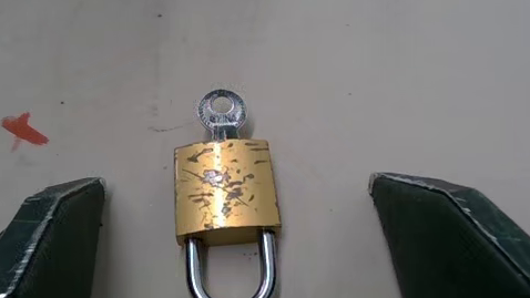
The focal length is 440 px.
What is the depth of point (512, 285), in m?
0.06
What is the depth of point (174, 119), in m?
0.12
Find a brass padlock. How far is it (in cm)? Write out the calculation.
Pixel: (226, 197)
Endpoints: (175, 204), (276, 204)
Apparent size = 276 - 175 = 101 px
True size: about 2.2 cm
Distance = focal length * true size / apparent size = 440 * 2.2 / 101 = 9.6 cm
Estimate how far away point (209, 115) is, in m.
0.11
